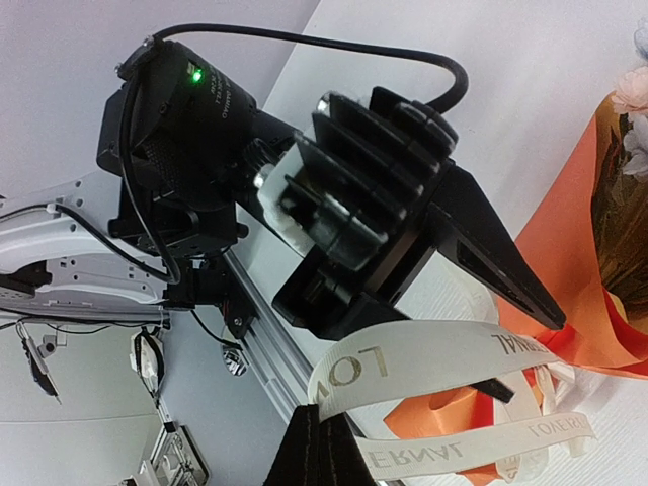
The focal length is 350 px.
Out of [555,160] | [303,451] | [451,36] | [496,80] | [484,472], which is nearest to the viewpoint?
[303,451]

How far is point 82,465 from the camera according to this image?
1.192 meters

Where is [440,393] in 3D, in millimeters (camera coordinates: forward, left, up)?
(250, -100, -120)

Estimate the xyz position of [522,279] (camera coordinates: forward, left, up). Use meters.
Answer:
(0.124, -0.083, -0.015)

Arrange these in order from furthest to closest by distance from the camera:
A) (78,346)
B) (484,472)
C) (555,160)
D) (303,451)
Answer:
(78,346) > (555,160) > (484,472) > (303,451)

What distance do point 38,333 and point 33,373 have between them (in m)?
0.194

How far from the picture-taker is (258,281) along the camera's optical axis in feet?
1.861

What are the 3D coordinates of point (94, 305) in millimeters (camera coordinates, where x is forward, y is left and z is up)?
(685, 511, -142)

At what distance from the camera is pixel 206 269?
1.884 feet

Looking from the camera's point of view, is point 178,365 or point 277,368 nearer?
point 277,368

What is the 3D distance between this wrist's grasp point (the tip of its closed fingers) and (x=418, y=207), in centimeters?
8.1

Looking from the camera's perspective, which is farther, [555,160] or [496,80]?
[496,80]

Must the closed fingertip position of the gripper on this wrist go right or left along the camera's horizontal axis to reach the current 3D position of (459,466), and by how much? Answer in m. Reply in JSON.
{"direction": "right", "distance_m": 0.061}

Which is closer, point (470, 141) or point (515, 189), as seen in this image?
point (515, 189)

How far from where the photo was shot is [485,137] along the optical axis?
31.9 cm

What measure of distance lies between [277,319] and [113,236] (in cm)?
35.1

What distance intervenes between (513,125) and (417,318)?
0.740 ft

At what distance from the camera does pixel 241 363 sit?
56.4 cm

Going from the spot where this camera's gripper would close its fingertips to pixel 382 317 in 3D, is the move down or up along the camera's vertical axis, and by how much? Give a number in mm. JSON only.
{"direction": "up", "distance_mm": 22}

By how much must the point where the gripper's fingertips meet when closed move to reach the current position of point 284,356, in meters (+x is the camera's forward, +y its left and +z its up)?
(0.399, 0.050, -0.115)

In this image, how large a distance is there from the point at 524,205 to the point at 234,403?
552 millimetres

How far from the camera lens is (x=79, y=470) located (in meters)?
1.168

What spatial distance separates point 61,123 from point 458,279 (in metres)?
0.615

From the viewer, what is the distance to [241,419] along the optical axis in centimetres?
55.5

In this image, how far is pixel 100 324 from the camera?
2.367 ft

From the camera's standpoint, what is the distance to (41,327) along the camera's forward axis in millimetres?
682

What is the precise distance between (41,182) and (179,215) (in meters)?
0.495
